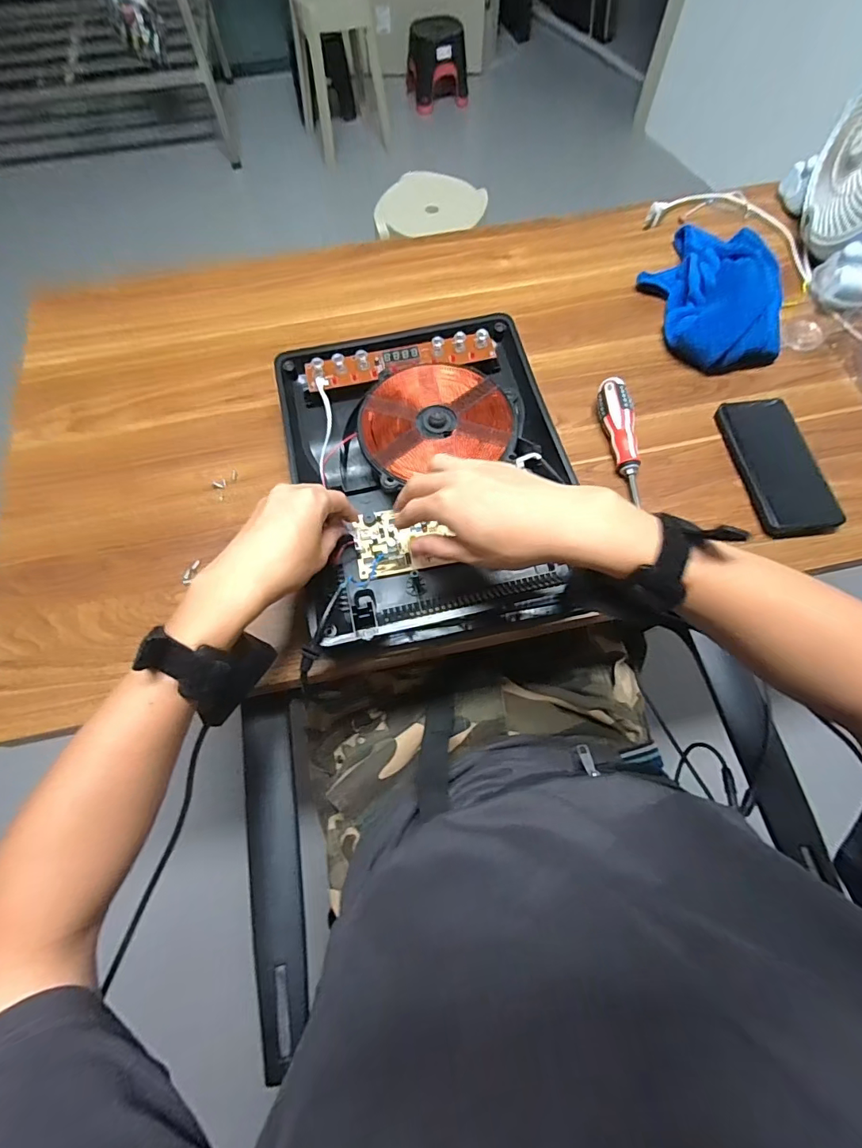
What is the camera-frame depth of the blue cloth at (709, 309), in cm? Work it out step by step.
Edges: (705, 229), (705, 374)
Physical span parallel to the image plane ≈ 18.2 cm
Apparent span = 374 - 229 = 145 px
Focal length ≈ 480 px
Depth = focal length * physical span / apparent span = 480 * 18.2 / 145 = 60.2 cm
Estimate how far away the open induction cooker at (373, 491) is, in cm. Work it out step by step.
Edges: (414, 329), (459, 639)
Physical span parallel to the image plane ≈ 32.4 cm
Apparent span = sqrt((459 - 414)^2 + (639 - 329)^2) = 313 px
Depth = focal length * physical span / apparent span = 480 * 32.4 / 313 = 49.7 cm
